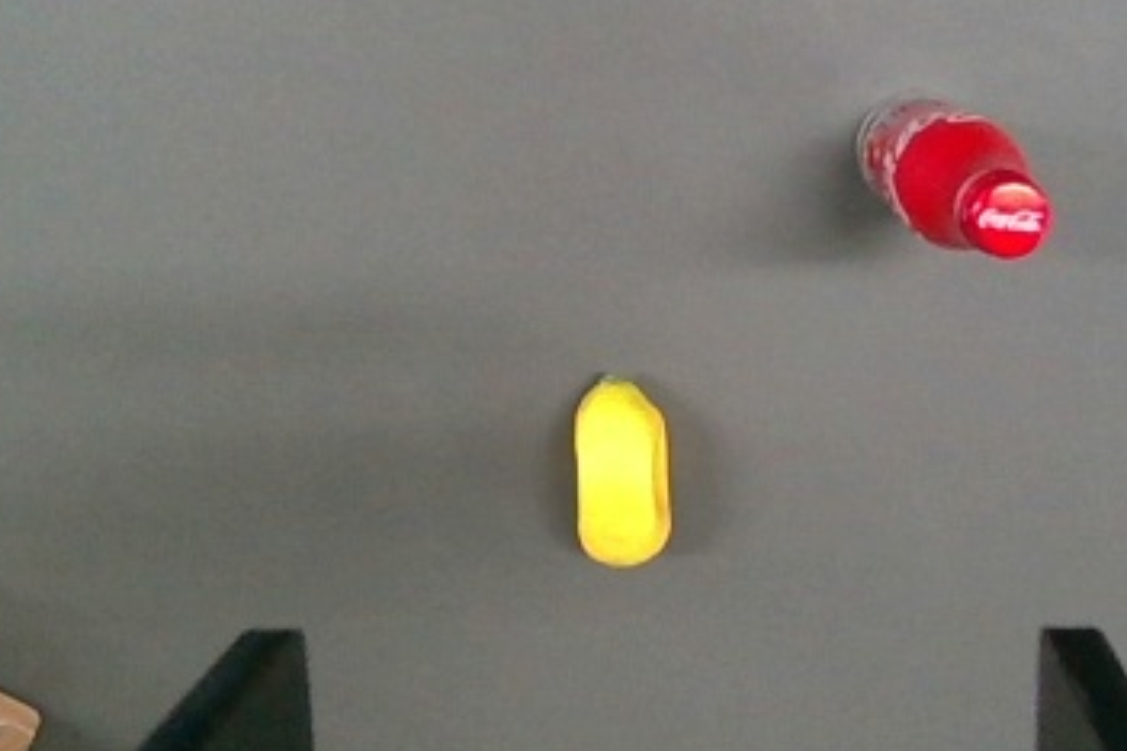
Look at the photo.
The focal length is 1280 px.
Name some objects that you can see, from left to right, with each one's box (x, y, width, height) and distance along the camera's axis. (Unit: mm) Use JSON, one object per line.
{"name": "yellow object", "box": [575, 379, 96, 189], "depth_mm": 569}
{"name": "red Coca-Cola bottle", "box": [857, 96, 196, 164], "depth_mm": 465}

